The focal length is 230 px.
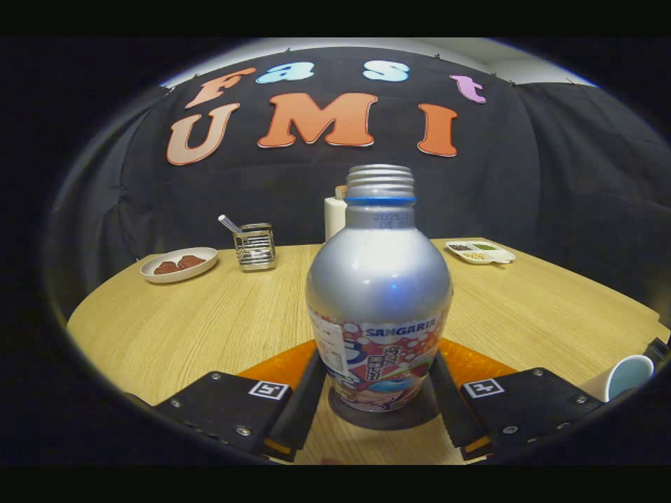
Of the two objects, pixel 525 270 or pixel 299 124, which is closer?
pixel 525 270

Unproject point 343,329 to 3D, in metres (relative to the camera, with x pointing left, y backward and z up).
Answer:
(-0.002, -0.084, -0.035)

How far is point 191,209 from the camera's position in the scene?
2.004 feet

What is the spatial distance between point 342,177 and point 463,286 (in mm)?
462

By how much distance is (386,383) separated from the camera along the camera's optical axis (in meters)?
0.093

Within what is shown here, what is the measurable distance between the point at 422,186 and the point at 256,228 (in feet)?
1.549

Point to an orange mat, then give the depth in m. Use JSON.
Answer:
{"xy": [476, 363], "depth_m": 0.086}

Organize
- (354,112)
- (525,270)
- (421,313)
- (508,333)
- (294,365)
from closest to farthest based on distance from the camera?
(421,313)
(294,365)
(508,333)
(525,270)
(354,112)

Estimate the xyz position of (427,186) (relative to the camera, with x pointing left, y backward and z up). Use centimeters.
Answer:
(-26.2, -60.6, 22.4)

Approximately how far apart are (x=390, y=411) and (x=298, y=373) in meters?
0.073

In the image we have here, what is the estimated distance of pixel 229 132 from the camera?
0.534 metres

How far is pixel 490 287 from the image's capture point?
25.7cm

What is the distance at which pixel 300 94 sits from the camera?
1.637 ft

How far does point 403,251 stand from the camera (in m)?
0.083

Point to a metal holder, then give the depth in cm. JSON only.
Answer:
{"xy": [255, 246], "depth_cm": 38.8}

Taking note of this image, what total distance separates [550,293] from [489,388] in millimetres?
273

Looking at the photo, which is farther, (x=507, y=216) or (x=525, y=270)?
(x=507, y=216)

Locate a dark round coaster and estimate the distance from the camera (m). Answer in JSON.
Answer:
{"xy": [350, 413], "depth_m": 0.116}

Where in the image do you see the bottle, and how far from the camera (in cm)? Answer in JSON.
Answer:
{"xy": [378, 307], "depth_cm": 7.7}

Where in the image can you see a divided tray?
[480, 251]

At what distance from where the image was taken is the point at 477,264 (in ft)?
1.163

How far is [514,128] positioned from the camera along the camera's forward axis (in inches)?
20.40

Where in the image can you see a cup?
[626,377]
